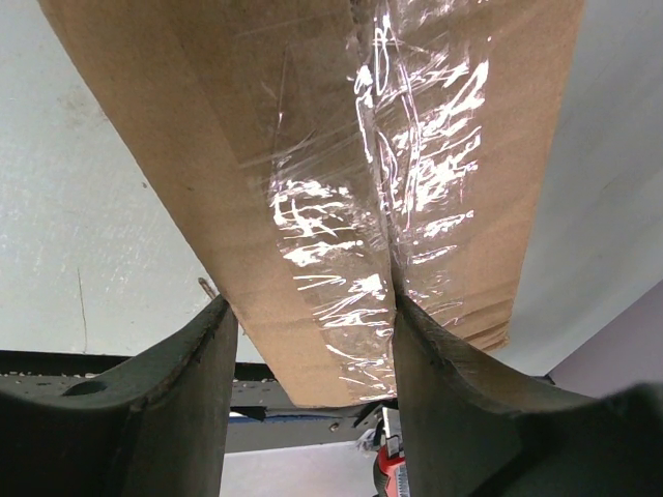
Looking through the camera, the surface at 105,289 is about 25.5 centimeters away.
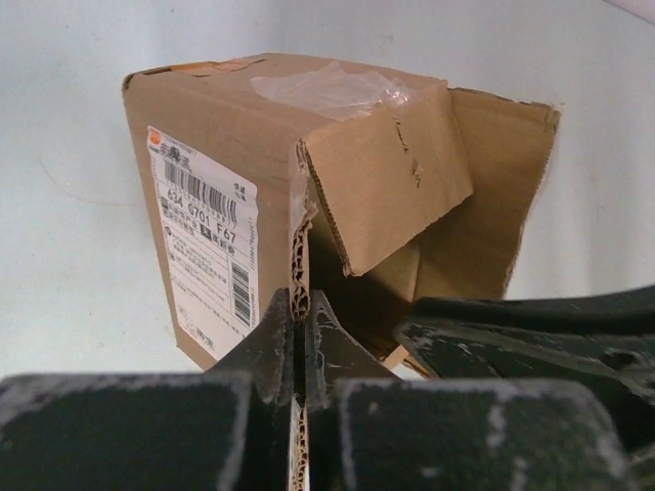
Looking through the camera, the surface at 258,251 is about 15.8 centimeters away.
